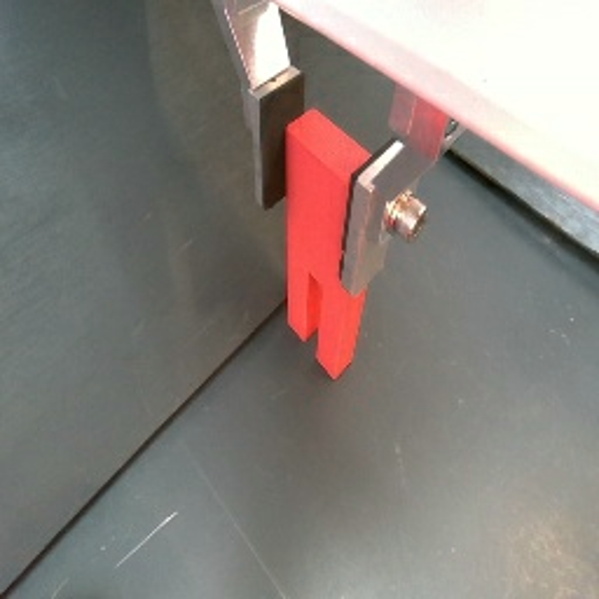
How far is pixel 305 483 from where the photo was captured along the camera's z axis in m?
0.18

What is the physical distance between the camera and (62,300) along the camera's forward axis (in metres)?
0.15

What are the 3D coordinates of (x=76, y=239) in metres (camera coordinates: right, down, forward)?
(-0.092, -0.020, 0.155)

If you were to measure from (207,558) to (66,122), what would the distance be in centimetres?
15.3

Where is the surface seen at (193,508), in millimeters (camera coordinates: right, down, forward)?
(-47, 74, 173)

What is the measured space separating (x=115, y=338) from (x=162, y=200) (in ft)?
0.17

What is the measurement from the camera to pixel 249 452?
186 mm

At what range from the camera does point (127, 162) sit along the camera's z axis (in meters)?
0.16

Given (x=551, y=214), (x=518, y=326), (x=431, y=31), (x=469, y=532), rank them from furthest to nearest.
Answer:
1. (x=551, y=214)
2. (x=518, y=326)
3. (x=469, y=532)
4. (x=431, y=31)

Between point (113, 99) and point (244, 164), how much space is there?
0.07 meters

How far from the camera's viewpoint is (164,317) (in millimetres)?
179

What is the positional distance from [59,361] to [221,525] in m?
0.09

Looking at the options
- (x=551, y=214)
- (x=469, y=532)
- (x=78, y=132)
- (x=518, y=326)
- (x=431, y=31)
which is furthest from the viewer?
(x=551, y=214)

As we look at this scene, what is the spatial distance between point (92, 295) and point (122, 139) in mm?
54

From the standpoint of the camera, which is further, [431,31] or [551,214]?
[551,214]

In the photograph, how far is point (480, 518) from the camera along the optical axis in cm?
17.7

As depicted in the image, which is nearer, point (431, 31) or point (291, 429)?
point (431, 31)

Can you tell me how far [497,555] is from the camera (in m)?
0.17

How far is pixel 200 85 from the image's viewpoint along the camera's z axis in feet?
0.59

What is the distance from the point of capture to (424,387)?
20.5 centimetres

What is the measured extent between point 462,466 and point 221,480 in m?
0.12

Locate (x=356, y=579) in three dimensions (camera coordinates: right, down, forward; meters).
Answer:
(0.029, 0.093, 0.163)

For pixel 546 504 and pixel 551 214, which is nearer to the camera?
pixel 546 504
